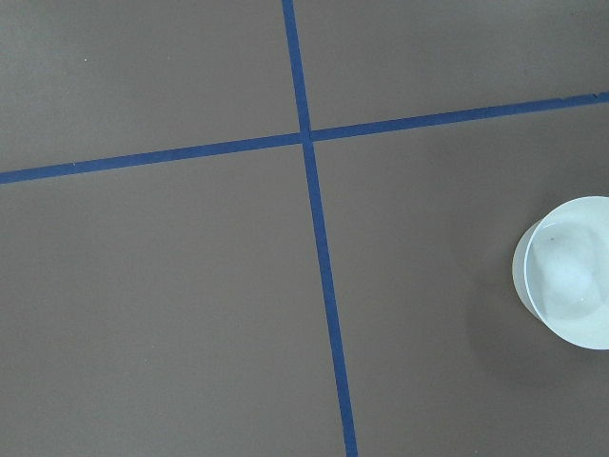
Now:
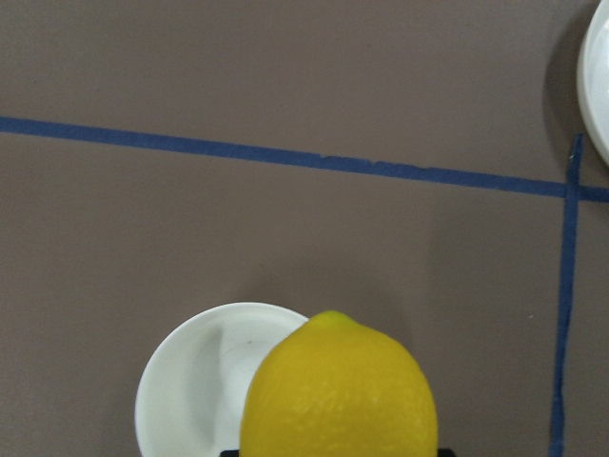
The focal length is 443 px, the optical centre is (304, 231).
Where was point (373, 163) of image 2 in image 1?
[604, 95]
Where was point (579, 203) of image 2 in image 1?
out of view
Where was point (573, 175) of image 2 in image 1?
out of view
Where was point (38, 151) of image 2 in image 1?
[375, 145]
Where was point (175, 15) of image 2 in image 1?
[440, 27]
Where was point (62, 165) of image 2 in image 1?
[394, 150]
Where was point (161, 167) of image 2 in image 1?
[462, 134]
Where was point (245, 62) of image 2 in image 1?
[497, 47]
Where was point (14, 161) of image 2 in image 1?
[361, 155]
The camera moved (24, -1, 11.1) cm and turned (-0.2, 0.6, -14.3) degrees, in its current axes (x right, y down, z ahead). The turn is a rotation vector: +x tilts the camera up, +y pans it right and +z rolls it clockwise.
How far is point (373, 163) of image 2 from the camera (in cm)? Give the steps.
Same point in image 1: (604, 95)
Lens distortion: small
With the camera's turn undone = (604, 95) rotated by (0.2, -0.6, 14.3) degrees = (622, 172)
Parallax in x = 622 - 373 = 249 px
Pixels from centre = 622 - 304 = 318 px
Depth = (focal length * move right - pixels from centre * move ahead) / parallax = (443 * 24 - 318 * 11.1) / 249 = (10632 - 3529.8) / 249 = 7102.2 / 249 = 28.5 cm
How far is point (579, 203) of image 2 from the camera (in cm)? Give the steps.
Same point in image 1: out of view, so can't triangulate
Depth by eye ≈ 28.6 cm
